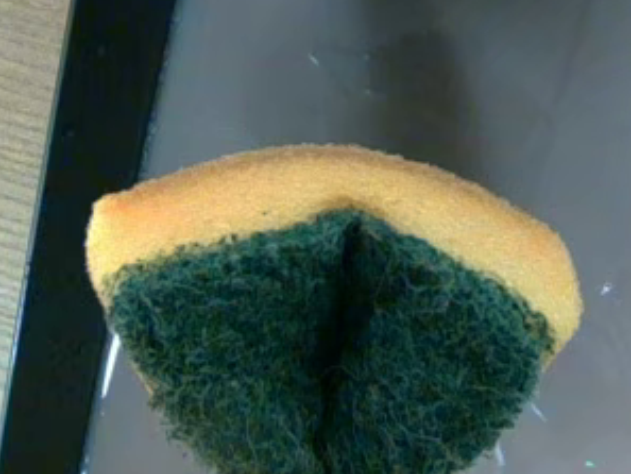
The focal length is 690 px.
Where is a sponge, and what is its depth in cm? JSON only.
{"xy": [340, 296], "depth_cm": 7.7}
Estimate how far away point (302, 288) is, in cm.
7.5
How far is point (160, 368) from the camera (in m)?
0.074
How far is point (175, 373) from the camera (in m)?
0.073
